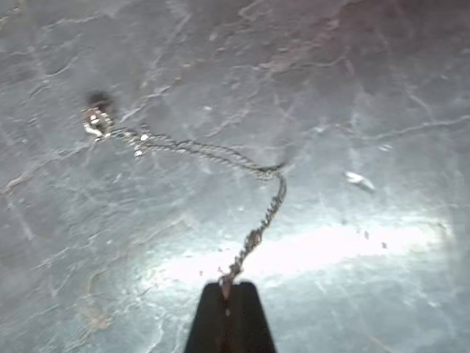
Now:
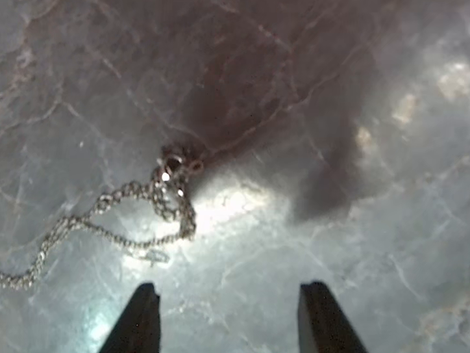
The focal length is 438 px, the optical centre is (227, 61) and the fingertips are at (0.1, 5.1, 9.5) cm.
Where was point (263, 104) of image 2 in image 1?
out of view
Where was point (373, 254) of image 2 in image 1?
out of view
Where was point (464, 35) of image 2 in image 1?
out of view
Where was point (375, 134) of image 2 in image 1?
out of view
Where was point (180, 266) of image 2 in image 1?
[379, 198]
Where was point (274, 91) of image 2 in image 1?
out of view
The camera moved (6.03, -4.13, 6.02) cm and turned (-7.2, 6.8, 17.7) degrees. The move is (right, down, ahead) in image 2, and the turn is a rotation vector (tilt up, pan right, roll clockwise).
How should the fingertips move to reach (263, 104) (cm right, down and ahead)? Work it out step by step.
Match in image 1: out of view, so can't triangulate
Estimated depth ≈ 10.5 cm
Right of the camera = (x - centre x) * depth / focal length = (263 - 227) * 10.5 / 438 = 0.9 cm
Down from the camera = (y - centre y) * depth / focal length = (104 - 61) * 10.5 / 438 = 1.0 cm
Offset = (right, down, depth) - fingertips = (0.9, 1.0, 10.5) - (0.1, 5.1, 9.5) = (0.8, -4.1, 1.0) cm
Would closing now pinch that exact spot? no
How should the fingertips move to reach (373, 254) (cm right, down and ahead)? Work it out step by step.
Match in image 1: out of view, so can't triangulate
Estimated depth ≈ 11.4 cm
Right of the camera ≈ 3.8 cm
Down from the camera ≈ 4.7 cm
Offset = (right, down, depth) - fingertips = (3.8, 4.7, 11.4) - (0.1, 5.1, 9.5) = (3.7, -0.4, 1.9) cm
Would closing now pinch that exact spot? no
